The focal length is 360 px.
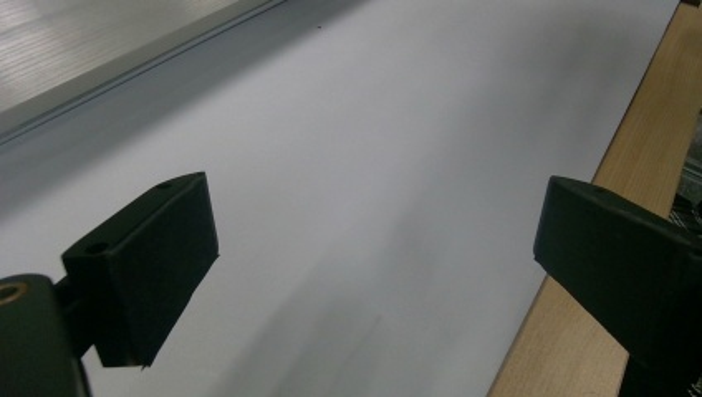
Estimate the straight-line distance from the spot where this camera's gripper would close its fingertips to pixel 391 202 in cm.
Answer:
6.5

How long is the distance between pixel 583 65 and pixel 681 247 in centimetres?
24.4

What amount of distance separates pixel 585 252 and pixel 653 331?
0.02 metres

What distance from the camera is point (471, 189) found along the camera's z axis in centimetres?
17.9

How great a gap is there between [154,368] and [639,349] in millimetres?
137

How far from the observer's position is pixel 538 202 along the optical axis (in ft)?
0.58

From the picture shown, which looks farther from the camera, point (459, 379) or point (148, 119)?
point (148, 119)

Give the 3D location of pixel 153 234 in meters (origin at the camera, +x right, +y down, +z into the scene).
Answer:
(-0.042, 0.007, 0.075)

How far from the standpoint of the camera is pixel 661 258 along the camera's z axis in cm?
6.2

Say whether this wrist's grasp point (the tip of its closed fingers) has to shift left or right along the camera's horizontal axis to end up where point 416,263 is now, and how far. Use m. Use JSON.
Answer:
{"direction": "right", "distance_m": 0.023}

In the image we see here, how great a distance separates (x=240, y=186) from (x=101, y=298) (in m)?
0.11

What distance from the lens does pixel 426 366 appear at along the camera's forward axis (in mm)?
129

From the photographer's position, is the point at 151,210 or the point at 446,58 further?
the point at 446,58

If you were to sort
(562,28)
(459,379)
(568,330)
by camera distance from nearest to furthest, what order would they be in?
(459,379) → (568,330) → (562,28)

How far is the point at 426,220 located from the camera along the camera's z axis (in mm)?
166

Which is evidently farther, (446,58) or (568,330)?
(446,58)

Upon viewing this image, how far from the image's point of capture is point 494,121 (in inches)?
8.24

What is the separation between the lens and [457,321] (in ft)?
0.46

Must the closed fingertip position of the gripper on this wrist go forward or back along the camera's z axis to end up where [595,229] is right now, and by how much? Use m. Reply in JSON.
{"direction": "back", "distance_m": 0.031}

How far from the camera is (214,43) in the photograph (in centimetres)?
23.4

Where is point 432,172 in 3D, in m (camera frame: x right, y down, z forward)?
(0.042, -0.013, 0.183)

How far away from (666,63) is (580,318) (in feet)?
0.76

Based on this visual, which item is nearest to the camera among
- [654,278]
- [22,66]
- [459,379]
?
[654,278]

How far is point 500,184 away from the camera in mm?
182

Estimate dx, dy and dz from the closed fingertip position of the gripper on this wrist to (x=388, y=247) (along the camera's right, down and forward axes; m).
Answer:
(0.011, 0.026, 0.048)

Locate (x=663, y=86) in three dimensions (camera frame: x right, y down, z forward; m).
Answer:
(0.220, -0.079, 0.251)

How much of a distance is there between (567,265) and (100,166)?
0.639ft
